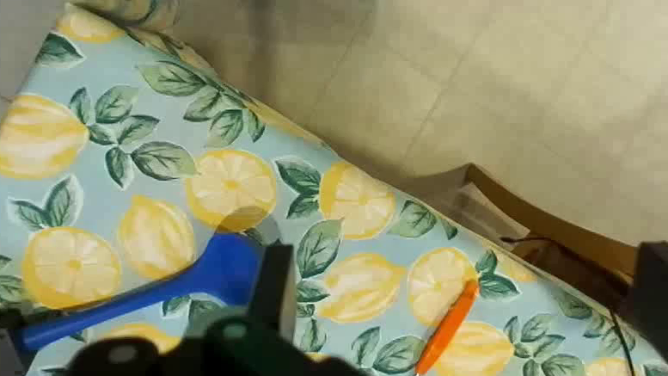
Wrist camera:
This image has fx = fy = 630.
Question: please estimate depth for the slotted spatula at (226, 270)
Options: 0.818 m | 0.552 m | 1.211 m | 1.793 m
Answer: 0.552 m

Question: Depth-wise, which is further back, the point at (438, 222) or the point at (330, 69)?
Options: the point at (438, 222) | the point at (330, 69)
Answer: the point at (330, 69)

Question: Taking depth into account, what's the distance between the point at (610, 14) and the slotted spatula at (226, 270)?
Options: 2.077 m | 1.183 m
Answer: 1.183 m

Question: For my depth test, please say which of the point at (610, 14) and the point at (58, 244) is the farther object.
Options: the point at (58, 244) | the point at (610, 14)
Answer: the point at (610, 14)

